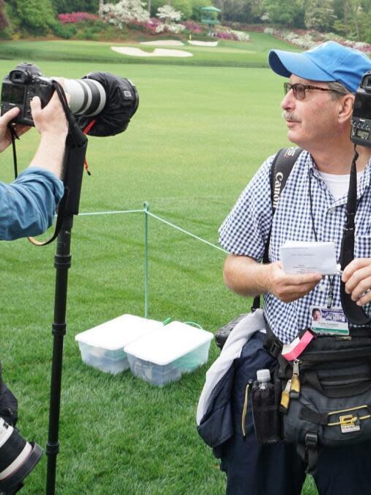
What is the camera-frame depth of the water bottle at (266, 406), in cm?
235.4
